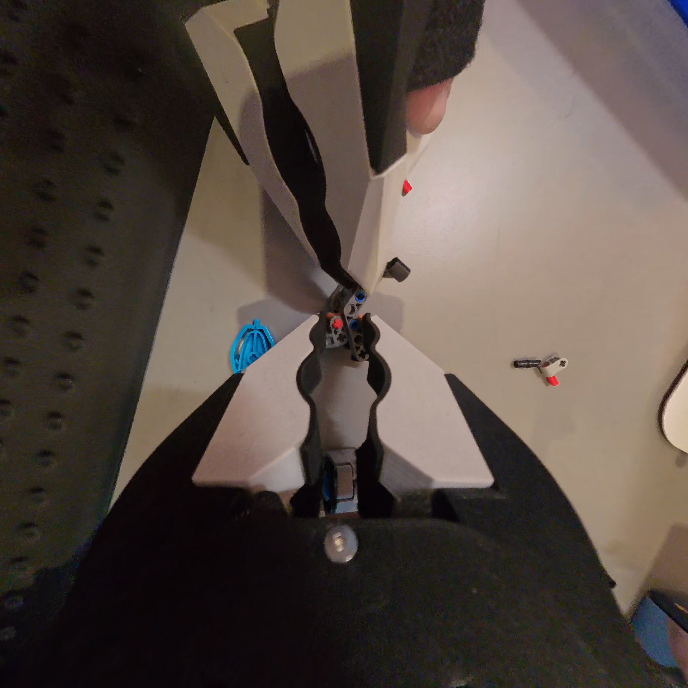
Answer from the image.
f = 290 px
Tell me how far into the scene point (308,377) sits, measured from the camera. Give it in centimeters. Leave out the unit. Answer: 10.0
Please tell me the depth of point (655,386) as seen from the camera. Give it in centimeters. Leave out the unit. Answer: 20.5
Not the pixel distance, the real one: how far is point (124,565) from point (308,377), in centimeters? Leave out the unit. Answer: 6.2
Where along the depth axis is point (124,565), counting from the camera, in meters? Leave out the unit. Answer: 0.050
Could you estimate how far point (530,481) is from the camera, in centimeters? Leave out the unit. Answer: 6.3
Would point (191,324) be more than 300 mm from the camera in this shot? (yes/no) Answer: no
